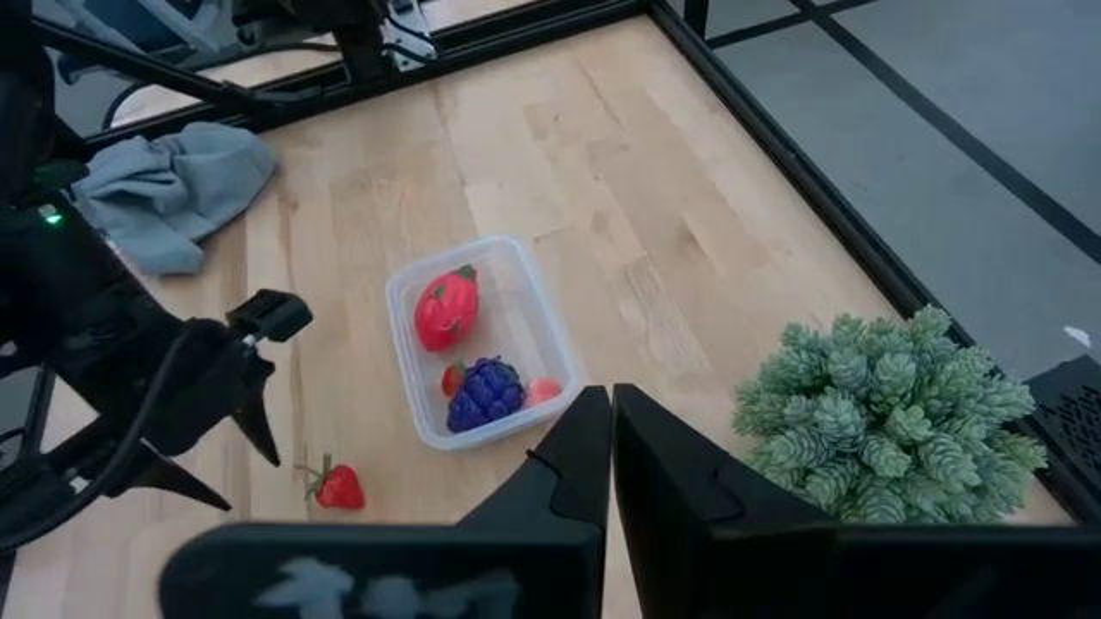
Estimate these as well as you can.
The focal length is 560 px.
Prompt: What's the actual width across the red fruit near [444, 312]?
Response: Somewhere near 5.1 centimetres.

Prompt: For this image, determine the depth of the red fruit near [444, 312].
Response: The red fruit near [444, 312] sits about 45.1 centimetres away.

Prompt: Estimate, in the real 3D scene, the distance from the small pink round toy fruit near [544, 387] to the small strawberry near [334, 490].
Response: Close to 16.8 centimetres.

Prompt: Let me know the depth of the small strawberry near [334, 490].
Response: I'd estimate 39.9 centimetres.

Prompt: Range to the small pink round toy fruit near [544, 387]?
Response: Estimated at 41.9 centimetres.

